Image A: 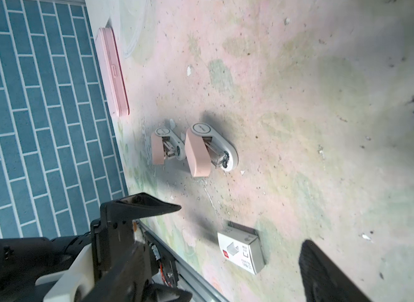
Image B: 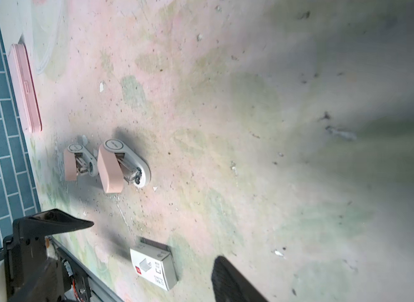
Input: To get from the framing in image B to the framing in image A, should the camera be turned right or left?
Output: left
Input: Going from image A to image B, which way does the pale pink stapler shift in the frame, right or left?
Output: left
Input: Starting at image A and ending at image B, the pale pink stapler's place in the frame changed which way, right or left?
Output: left
